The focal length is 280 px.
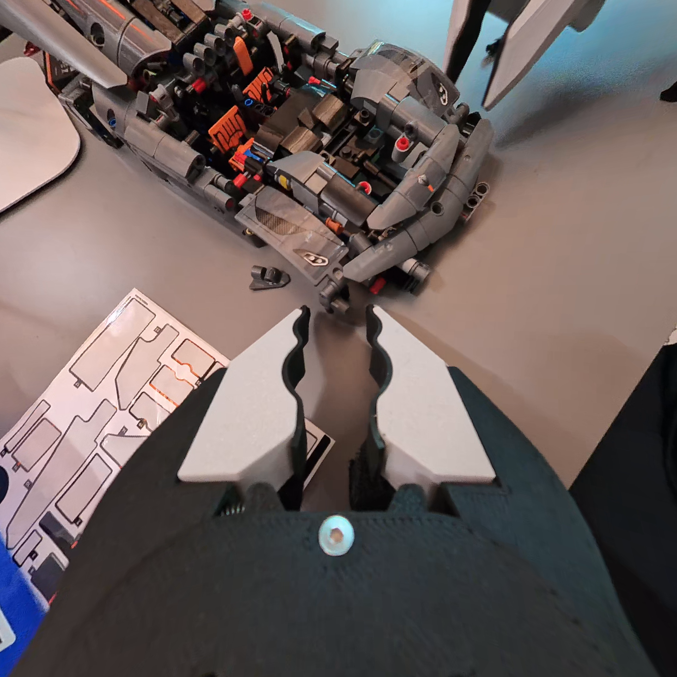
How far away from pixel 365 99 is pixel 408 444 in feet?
0.524

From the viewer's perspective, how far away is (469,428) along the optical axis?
7.3cm

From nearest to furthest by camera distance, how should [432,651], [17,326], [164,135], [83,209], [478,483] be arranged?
[432,651] < [478,483] < [164,135] < [17,326] < [83,209]

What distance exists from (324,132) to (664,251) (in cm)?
18.9

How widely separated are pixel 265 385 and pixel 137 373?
12.3 cm

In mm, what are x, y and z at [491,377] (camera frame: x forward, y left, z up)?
(143, -77, -20)

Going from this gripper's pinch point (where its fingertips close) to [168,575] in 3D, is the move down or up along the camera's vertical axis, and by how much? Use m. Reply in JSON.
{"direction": "down", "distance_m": 0.053}

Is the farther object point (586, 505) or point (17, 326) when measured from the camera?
point (17, 326)

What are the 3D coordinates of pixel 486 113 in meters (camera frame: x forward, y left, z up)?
(0.185, -0.097, 0.147)

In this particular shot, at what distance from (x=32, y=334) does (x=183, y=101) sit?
0.171 m

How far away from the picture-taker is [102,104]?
6.28 inches

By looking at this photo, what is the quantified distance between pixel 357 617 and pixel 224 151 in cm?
20.4

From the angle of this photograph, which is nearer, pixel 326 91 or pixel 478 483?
pixel 478 483

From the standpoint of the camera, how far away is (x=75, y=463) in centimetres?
15.6

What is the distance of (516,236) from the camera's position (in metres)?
0.161

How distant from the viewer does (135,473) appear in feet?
0.206

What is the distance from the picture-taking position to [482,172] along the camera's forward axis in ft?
0.573

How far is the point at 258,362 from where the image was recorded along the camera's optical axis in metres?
0.096

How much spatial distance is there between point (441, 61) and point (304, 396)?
25.1 cm

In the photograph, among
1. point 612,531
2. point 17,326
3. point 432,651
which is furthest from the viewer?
point 17,326

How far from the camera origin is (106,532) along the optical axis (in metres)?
0.053

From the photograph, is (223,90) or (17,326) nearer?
(223,90)

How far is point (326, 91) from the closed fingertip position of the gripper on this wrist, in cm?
11.7

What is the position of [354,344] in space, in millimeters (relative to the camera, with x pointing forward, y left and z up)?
(156, -9, -3)

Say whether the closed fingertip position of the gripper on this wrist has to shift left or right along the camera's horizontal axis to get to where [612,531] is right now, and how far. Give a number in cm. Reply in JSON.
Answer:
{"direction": "right", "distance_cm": 11.7}

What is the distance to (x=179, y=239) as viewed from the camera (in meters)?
0.188

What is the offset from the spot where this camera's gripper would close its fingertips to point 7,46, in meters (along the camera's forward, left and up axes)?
(0.123, 0.320, 0.267)
